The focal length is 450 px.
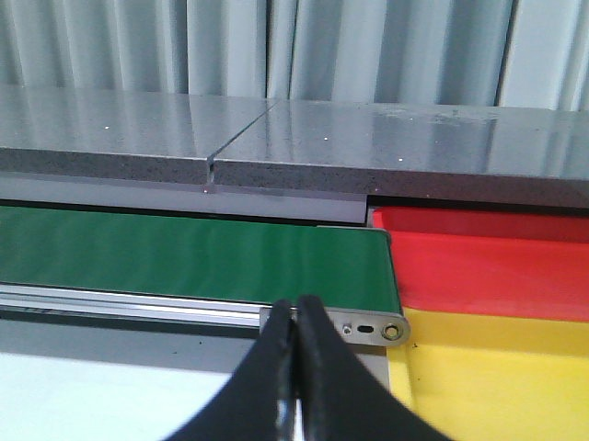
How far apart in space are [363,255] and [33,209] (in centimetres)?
37.0

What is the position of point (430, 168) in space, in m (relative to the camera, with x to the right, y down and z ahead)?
(0.185, -0.055, 0.607)

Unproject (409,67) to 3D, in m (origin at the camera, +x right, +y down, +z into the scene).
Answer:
(0.315, -0.383, 1.223)

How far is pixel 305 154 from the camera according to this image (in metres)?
0.663

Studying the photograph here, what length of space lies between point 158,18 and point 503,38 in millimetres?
888

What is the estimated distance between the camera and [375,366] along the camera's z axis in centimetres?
38.4

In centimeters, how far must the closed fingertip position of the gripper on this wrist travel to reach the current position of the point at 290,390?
4.1

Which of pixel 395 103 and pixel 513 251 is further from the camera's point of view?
pixel 395 103

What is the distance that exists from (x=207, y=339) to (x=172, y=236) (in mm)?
109

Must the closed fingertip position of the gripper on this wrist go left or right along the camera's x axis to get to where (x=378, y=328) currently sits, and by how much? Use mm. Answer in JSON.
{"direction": "right", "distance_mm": 62}

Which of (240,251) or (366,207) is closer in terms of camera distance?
(240,251)

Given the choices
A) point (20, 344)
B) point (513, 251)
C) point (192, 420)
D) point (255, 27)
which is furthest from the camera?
point (255, 27)

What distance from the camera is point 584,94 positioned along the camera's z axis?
3.744 ft

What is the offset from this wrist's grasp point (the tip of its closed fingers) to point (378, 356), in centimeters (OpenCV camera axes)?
(7.3, 9.6, 27.8)

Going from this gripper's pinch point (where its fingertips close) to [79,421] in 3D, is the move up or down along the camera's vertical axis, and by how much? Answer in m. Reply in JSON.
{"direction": "down", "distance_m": 0.121}

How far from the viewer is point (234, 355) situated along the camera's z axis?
40.0cm

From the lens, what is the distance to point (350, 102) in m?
1.195

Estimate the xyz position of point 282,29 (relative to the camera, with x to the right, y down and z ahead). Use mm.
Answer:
(-22, -461, 1165)

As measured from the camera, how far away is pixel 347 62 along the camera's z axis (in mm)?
1212

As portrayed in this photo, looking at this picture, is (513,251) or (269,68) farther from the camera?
(269,68)

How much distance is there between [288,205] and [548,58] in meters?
0.870

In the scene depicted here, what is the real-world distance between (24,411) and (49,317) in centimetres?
12.2

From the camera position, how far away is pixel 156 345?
409 mm

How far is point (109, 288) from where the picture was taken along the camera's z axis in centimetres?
36.6

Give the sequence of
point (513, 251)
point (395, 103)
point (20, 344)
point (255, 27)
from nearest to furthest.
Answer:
point (20, 344)
point (513, 251)
point (255, 27)
point (395, 103)

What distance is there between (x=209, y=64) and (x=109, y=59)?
29.7 centimetres

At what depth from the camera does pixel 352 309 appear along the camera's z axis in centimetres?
34.5
